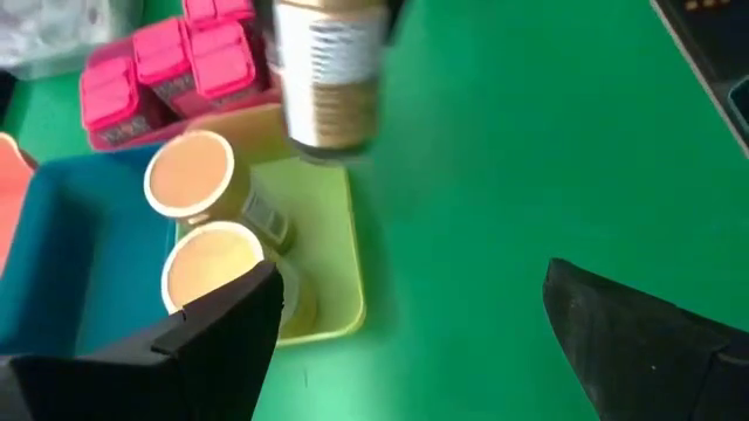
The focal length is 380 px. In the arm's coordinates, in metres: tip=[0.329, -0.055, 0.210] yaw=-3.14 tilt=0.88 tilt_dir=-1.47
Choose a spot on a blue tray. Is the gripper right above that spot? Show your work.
Blue tray: pixel (95, 239)
Spot straight below the gripper: (427, 377)
Error right in the image ≈ -0.303 m
Error up in the image ≈ 0.120 m
Image right, in the arm's axes = (cos(yaw), sin(yaw)) = (cos(-3.14), sin(-3.14)) = (-1.000, -0.002)
Image up, in the arm's axes = (-sin(yaw), cos(yaw)) = (0.002, -1.000)
Move = error right × image right + error up × image up = -0.303 × (-1.000, -0.002) + 0.120 × (0.002, -1.000) = (0.303, -0.119) m
New position = tip + move = (0.329, -0.055) + (0.303, -0.119) = (0.632, -0.174) m
Length of the move = √(0.303² + (-0.119)²) = 0.326 m
Lined up (within 0.02 m)? 0.326 ≥ 0.02, so no
